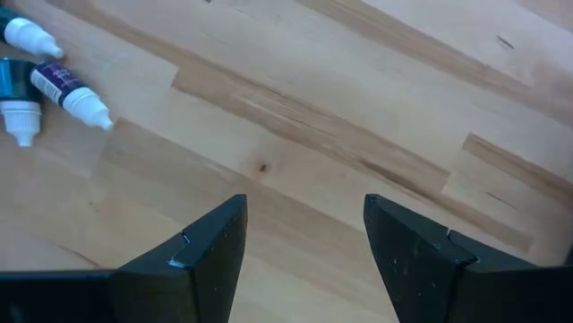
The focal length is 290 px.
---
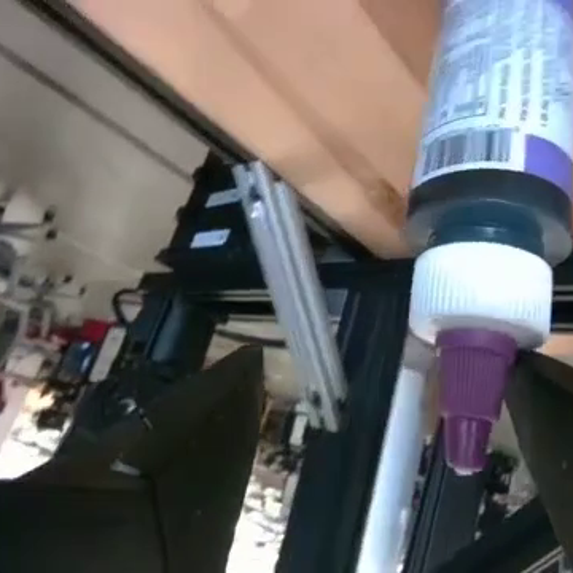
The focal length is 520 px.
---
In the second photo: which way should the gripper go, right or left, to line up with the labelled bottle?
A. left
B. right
B. right
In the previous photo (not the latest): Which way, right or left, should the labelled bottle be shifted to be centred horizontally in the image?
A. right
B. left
A. right
